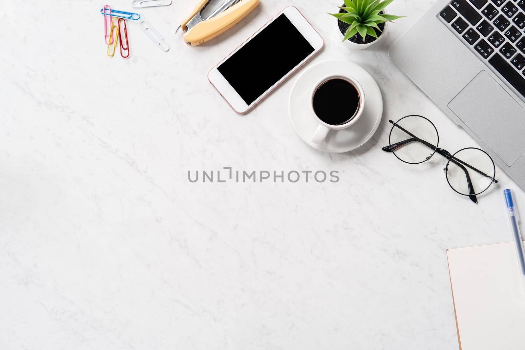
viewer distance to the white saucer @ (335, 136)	55 cm
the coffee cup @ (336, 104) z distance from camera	53 cm
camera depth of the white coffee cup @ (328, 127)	51 cm
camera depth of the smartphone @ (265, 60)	56 cm
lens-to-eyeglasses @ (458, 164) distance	56 cm
